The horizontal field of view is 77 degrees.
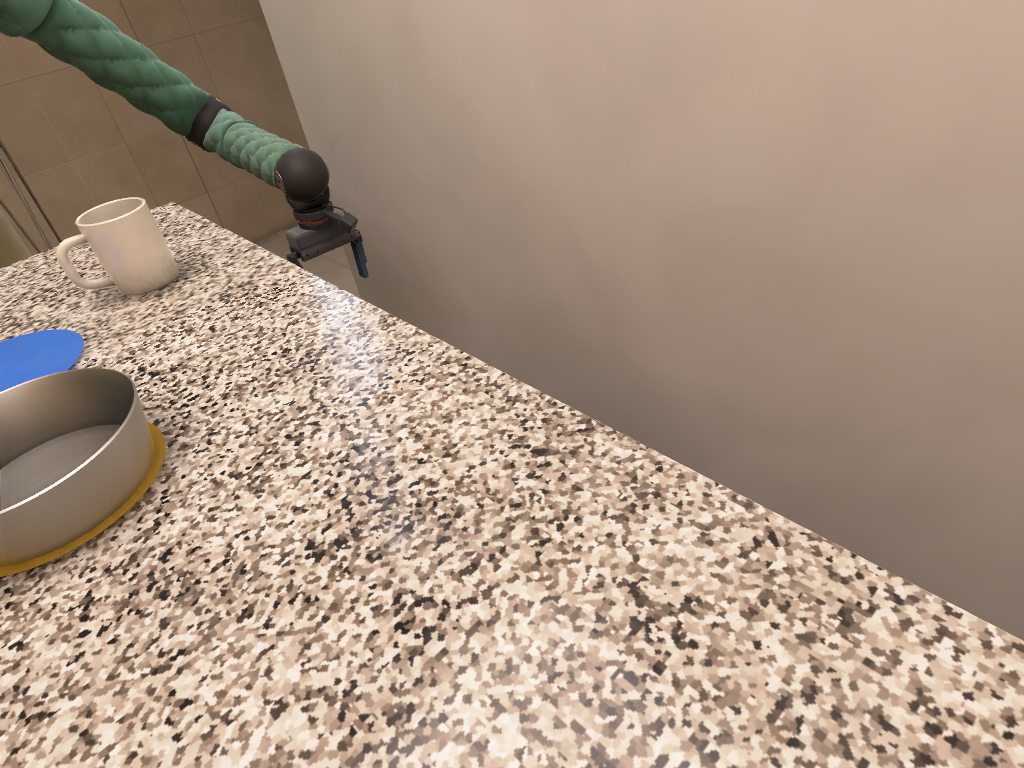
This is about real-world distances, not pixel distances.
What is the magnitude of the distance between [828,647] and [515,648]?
155 mm

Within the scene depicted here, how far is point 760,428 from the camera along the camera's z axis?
0.926 metres

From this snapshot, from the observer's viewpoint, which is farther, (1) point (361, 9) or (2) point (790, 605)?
(1) point (361, 9)

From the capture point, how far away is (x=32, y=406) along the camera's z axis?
1.750ft

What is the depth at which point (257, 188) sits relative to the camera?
308.6cm

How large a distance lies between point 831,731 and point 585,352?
2.878 ft

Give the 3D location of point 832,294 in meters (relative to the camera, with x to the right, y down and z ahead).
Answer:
(0.367, -0.102, 0.736)

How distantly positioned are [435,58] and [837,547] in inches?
37.28

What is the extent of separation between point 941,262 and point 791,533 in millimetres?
426

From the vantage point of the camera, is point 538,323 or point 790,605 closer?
point 790,605

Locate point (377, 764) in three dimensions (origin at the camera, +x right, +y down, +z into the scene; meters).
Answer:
(-0.064, 0.180, 0.304)

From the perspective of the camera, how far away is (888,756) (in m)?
0.275

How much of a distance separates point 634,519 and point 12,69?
296.8 centimetres

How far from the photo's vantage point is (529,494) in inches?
16.63

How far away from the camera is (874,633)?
317 mm

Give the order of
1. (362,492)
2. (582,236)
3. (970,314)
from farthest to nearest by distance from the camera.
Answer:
(582,236) → (970,314) → (362,492)

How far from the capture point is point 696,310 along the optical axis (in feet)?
2.945

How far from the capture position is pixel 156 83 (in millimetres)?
1244

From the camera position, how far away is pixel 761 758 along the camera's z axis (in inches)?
11.08

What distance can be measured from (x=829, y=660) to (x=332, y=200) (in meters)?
1.499

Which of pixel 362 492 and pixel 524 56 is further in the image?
pixel 524 56

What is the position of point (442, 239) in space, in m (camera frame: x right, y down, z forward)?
(-0.139, -0.289, 1.288)

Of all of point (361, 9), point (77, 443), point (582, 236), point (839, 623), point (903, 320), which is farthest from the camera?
point (361, 9)
